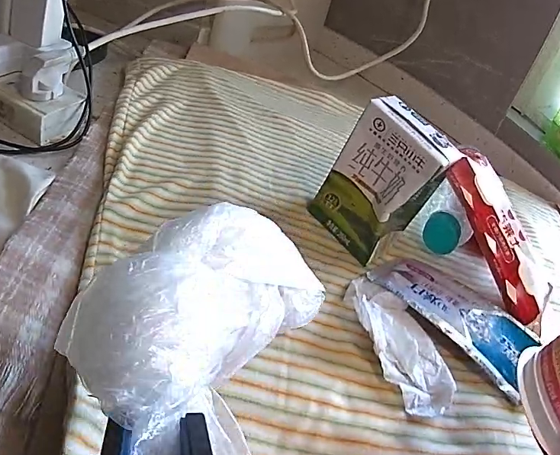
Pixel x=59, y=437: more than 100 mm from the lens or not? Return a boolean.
true

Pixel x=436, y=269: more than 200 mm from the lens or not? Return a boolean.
true

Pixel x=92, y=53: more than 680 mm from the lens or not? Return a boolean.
false

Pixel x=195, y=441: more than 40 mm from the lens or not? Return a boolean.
true

